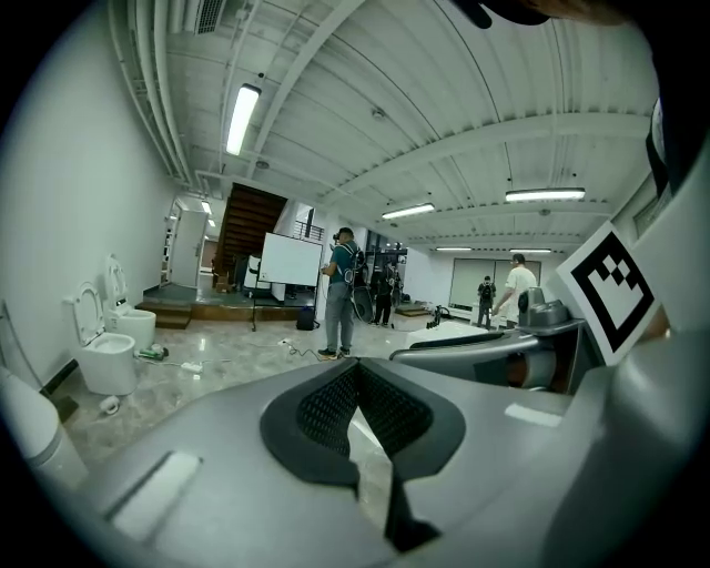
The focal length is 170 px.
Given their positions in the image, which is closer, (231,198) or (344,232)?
(344,232)

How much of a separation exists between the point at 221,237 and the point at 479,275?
7916 millimetres

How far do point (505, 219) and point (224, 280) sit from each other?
672.7 centimetres

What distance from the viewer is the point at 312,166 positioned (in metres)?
2.407

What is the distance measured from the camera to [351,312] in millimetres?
2116

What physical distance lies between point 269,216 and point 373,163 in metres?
2.911

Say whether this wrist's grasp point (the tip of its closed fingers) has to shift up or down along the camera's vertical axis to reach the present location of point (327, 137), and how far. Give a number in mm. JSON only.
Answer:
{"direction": "up", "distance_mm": 1882}

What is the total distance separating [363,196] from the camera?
3.289 metres

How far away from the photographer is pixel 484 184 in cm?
205.1

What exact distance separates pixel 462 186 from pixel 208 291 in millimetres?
5567

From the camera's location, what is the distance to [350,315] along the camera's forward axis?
2.120 m

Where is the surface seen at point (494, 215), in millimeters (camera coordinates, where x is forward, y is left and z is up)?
(2524, -2598, 1217)

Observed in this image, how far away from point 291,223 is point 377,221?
7.816ft

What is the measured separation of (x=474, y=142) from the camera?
1.215 metres

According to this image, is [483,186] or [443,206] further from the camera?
[443,206]

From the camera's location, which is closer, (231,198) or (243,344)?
(243,344)

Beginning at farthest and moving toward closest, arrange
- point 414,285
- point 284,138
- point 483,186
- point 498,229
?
point 414,285
point 498,229
point 483,186
point 284,138

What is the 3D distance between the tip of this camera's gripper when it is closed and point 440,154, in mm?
2285

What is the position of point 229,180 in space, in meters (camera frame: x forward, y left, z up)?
(2.441, 2.416, 1.898)

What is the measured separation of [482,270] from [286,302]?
19.927ft

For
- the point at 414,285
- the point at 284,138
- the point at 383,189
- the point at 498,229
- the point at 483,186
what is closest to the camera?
the point at 284,138

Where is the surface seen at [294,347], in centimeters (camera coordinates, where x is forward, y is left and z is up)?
(215.5, 86.0, -94.2)

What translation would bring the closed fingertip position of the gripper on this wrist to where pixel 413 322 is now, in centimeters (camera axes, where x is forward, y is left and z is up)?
(455.3, -164.4, -117.9)

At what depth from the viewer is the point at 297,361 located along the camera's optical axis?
1825 millimetres

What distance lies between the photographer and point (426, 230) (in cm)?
468.8

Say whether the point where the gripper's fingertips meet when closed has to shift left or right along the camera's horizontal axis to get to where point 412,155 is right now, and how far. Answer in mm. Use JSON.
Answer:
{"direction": "right", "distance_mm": 702}

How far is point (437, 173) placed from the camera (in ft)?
7.007
